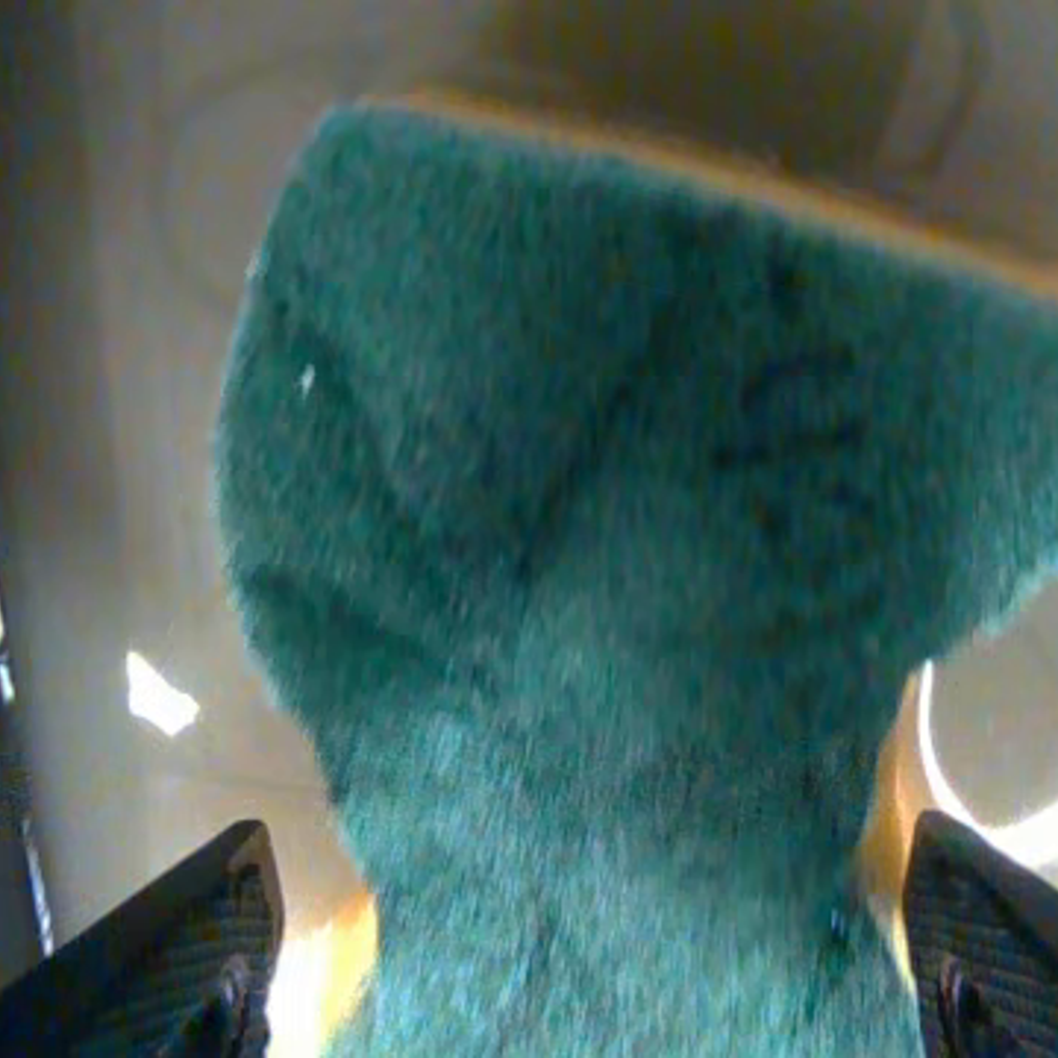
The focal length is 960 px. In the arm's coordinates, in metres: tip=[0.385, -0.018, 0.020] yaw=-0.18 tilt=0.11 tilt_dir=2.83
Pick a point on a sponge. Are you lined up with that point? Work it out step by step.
Sponge: at (677, 439)
Going straight down, the gripper lands at: (590, 868)
Error right in the picture ~ 0.007 m
Error up in the picture ~ 0.047 m
Picture right, in the arm's axes = (cos(yaw), sin(yaw)) = (cos(-0.18), sin(-0.18)) = (0.984, -0.179)
Picture up, in the arm's axes = (-sin(yaw), cos(yaw)) = (0.179, 0.984)
Move = error right * picture right + error up * picture up = 0.007 * (0.984, -0.179) + 0.047 * (0.179, 0.984) = (0.015, 0.045) m
New position = tip + move = (0.385, -0.018) + (0.015, 0.045) = (0.400, 0.027) m
Distance to move = sqrt(0.015**2 + 0.045**2) = 0.047 m
Lined up (within 0.02 m)? 0.047 >= 0.02, so no
